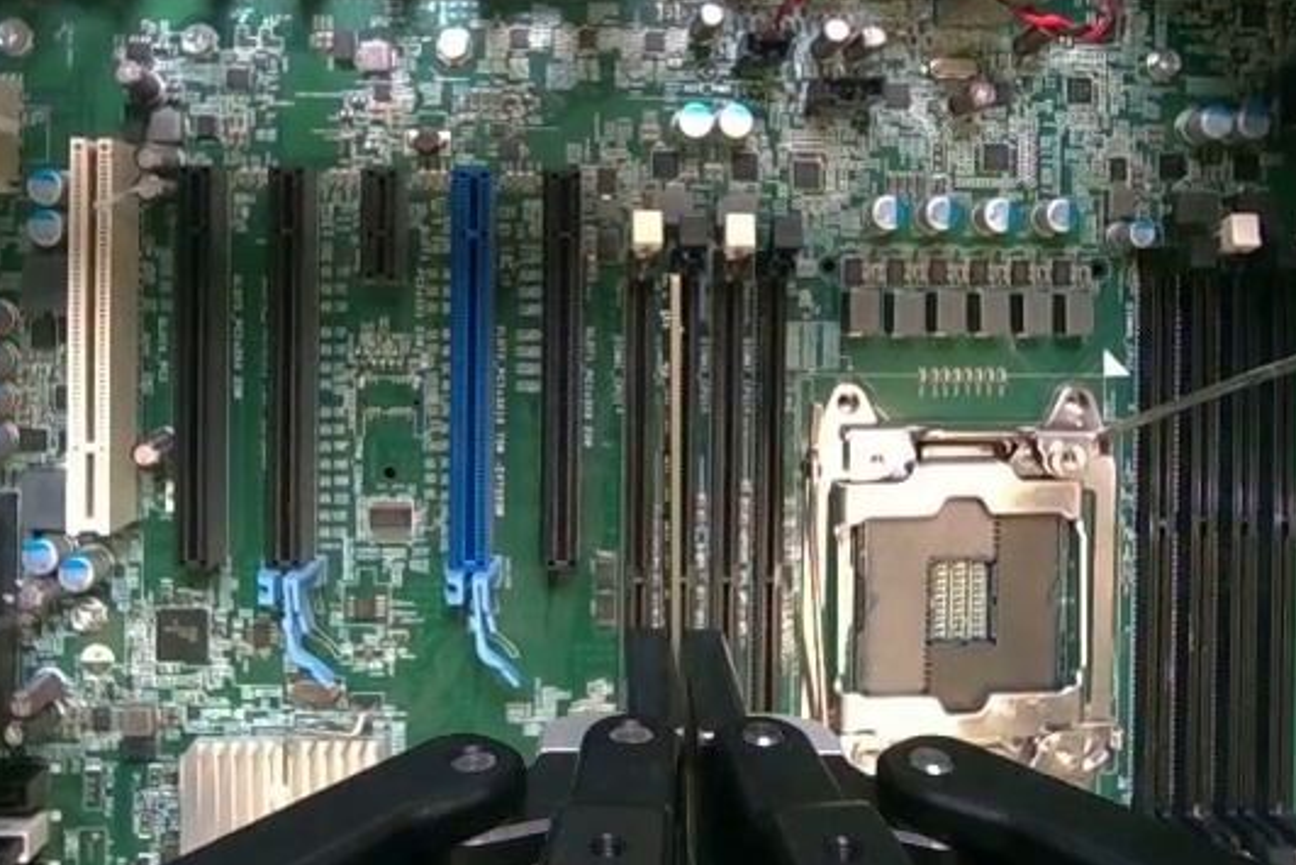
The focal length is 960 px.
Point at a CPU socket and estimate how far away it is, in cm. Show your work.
Position in the image: (961, 544)
Edges: (805, 582), (1116, 586)
Span in the image = √((1116 - 805)² + (586 - 582)²) = 311 px
Real span ≈ 7.8 cm
Depth = focal length × real span / span in the image = 960 × 7.8 / 311 = 24.1 cm
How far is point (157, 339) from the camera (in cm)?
22.0
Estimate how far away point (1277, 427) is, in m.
0.229
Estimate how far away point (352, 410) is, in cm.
22.3
